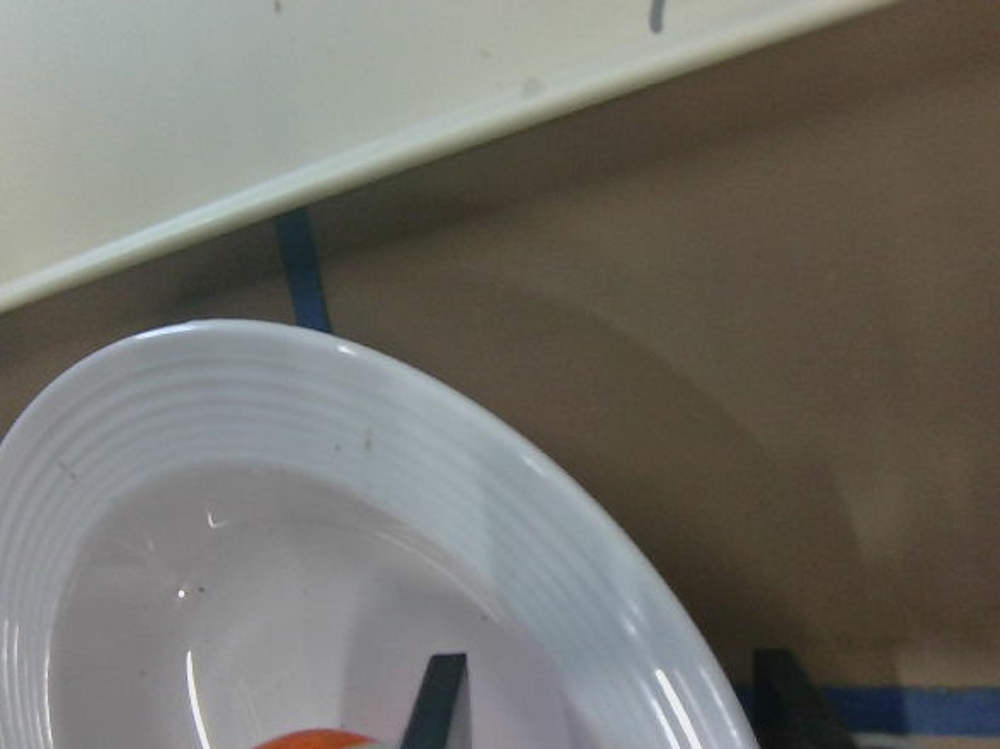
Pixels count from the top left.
Q: How far does the white round plate at 256,514 sit to either side of the jaws?
A: left 8.1 centimetres
Q: how far ahead along the gripper direction is the white round plate at 256,514
A: 2.9 centimetres
Q: How much should the hand move up or down, in its own frame, to line up with the white round plate at 256,514?
A: up 3.1 centimetres
